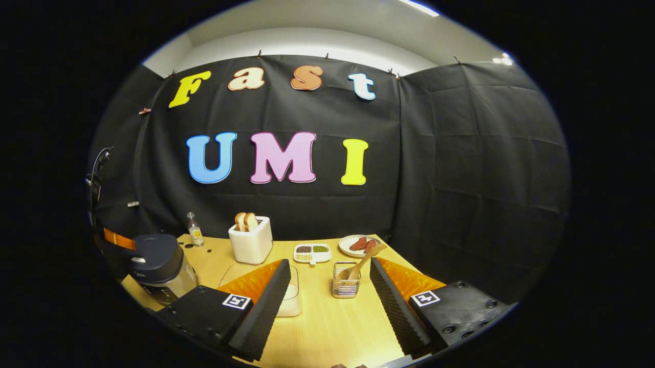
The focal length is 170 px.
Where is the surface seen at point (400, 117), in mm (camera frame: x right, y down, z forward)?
(589, -667, 1162)

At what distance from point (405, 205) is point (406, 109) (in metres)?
0.90

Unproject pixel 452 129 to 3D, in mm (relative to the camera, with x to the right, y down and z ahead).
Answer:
(838, -451, 819)

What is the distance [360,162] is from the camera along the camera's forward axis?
1.00m

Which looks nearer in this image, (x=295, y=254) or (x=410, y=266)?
(x=410, y=266)

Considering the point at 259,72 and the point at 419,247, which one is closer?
the point at 259,72

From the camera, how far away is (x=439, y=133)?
91.1 cm

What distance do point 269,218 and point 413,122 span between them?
128.1cm

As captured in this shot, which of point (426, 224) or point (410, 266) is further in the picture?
point (426, 224)

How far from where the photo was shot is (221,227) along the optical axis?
753 millimetres

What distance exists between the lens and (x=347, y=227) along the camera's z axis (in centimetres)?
100.4

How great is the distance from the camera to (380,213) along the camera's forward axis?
1085 mm

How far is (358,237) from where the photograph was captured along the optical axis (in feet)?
2.64

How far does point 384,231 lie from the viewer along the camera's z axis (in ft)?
3.67

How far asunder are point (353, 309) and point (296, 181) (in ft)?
2.39

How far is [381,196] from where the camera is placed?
107.8cm

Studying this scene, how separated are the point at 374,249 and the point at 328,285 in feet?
0.73

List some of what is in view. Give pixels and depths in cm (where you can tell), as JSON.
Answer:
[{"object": "small bottle", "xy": [193, 230], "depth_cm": 56.1}, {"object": "white toaster", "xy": [250, 242], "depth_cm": 52.0}, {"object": "wooden spoon", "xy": [361, 262], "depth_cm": 39.6}, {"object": "wire chopstick holder", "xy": [345, 286]}, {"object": "wooden table", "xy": [327, 327]}, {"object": "cooker", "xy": [159, 262]}]
